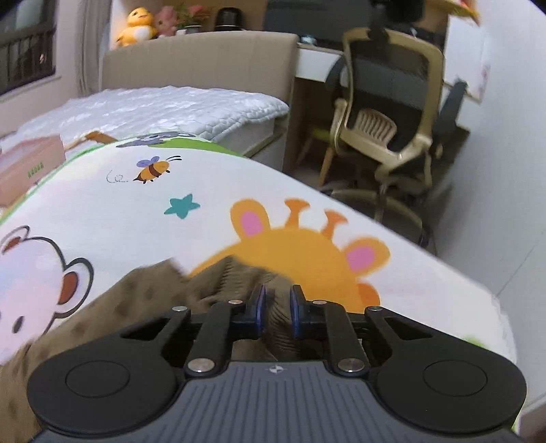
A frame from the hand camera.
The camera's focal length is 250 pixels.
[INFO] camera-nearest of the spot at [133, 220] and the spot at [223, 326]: The spot at [223, 326]
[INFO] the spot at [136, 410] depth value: 37 mm
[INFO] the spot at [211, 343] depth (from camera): 65 mm
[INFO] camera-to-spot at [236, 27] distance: 1322 mm
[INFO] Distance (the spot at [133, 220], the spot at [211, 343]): 264 mm
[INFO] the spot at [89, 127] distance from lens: 633 mm
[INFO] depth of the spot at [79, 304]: 178 mm
